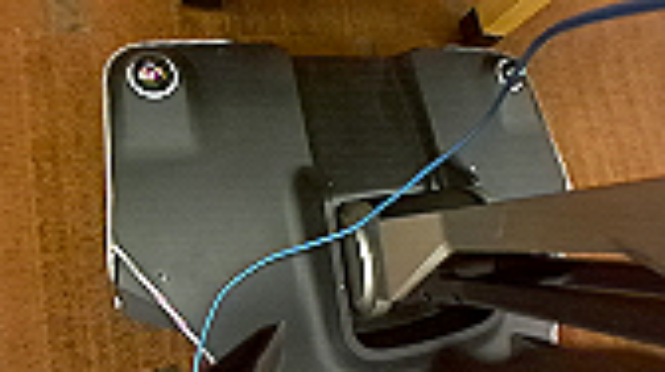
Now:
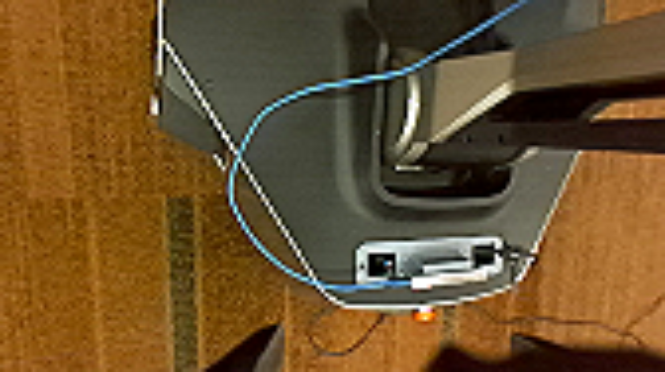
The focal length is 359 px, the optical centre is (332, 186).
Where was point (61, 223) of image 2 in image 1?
out of view
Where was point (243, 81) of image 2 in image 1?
[197, 266]
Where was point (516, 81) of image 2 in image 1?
[450, 243]
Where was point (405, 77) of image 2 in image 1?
[353, 234]
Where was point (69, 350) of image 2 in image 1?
out of view
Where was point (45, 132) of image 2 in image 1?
[21, 330]
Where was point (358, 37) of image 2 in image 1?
[305, 197]
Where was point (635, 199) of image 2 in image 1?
hidden
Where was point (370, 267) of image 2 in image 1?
out of view
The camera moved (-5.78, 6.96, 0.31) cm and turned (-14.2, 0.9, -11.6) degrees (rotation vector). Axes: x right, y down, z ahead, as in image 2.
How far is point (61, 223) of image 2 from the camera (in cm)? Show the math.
In image 1: out of view, so can't triangulate
Depth: about 61.4 cm
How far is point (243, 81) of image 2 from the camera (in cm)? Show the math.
In image 1: (197, 266)
Lens distortion: small
Corrected for the turn = (197, 266) rotated by (14.2, -0.9, 11.6) degrees = (188, 148)
Shift in y = 148 - 81 = 67 px
Pixels from centre = 148 - 186 = -38 px
Depth = (focal length * move down - pixels from centre * move ahead) / shift = (359 * 6.96 - (-38) * 0.31) / 67 = (2498.64 - (-11.78)) / 67 = 2510.42 / 67 = 37.5 cm
